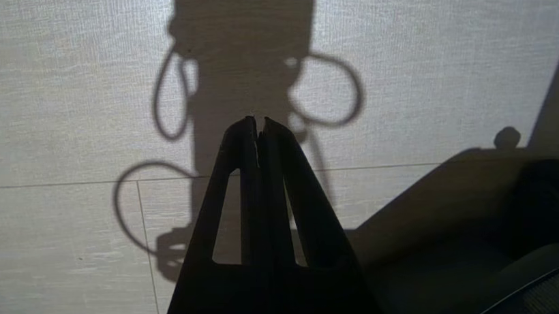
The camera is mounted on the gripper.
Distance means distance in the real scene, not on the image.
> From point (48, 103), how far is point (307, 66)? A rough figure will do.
10 inches
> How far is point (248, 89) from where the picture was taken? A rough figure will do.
17 inches
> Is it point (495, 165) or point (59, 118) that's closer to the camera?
Point (59, 118)
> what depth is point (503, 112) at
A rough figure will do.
19 inches
